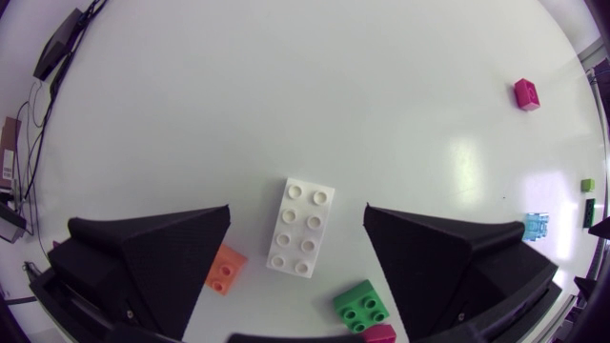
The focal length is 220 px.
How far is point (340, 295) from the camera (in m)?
0.137
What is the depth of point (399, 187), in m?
0.148
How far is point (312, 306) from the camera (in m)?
0.140
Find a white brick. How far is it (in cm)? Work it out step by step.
Location: (300, 229)
Edges: (275, 222), (323, 234)
Size in pixels = sqrt((323 - 275)^2 + (234 - 222)^2) = 49 px
Real size: about 3.4 cm
Distance from the camera = focal length * real size / size in pixels = 220 * 3.4 / 49 = 15.3 cm
